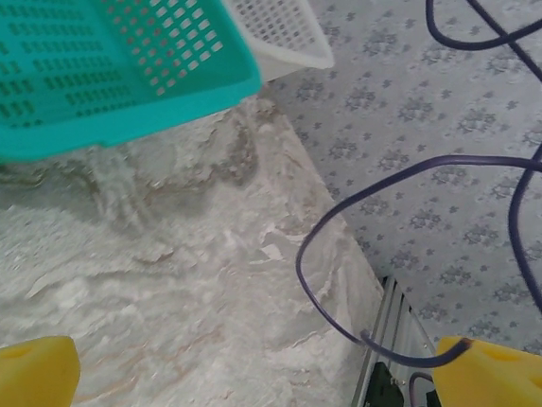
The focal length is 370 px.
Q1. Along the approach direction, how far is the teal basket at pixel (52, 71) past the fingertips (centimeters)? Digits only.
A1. 23.5

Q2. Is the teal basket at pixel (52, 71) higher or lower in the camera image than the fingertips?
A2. higher

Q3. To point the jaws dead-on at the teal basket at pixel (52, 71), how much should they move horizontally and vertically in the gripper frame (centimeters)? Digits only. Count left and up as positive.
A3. [15.7, 5.2]

